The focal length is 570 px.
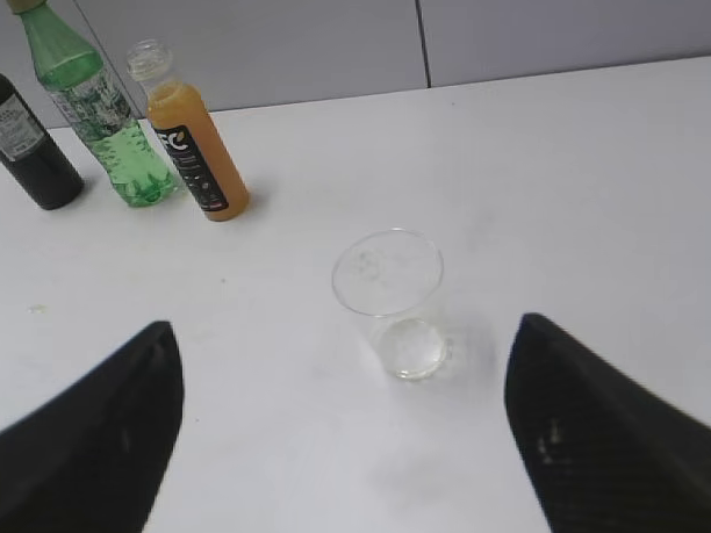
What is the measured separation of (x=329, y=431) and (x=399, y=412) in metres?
0.049

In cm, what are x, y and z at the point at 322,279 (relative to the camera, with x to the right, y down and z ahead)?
(-2.8, 1.1, 48.5)

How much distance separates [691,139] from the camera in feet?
1.618

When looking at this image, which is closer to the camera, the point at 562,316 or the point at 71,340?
the point at 562,316

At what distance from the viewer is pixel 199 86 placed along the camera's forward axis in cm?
69.5

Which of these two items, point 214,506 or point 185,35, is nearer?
point 214,506

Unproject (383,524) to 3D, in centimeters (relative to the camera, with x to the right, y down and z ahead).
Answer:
(1.7, 15.1, 34.3)

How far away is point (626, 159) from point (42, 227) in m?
0.602

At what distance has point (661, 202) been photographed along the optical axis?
45.6 centimetres

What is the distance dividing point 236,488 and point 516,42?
494mm

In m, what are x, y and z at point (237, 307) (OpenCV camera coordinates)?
(-0.100, 0.034, 0.485)

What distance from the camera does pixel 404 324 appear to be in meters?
0.376

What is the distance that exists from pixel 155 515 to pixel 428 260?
0.244 meters

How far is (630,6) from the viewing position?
0.541 metres

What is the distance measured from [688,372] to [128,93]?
2.223ft

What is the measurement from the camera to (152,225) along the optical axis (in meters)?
0.590

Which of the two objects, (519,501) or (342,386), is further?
(342,386)

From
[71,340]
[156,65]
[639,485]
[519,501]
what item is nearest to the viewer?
[639,485]

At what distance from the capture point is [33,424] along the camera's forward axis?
7.9cm

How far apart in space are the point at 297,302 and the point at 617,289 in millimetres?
243

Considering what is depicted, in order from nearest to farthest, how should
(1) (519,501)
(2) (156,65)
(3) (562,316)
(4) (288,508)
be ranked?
(1) (519,501) < (4) (288,508) < (3) (562,316) < (2) (156,65)

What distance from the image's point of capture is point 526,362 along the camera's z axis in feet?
0.370

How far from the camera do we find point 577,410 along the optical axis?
9.5 centimetres
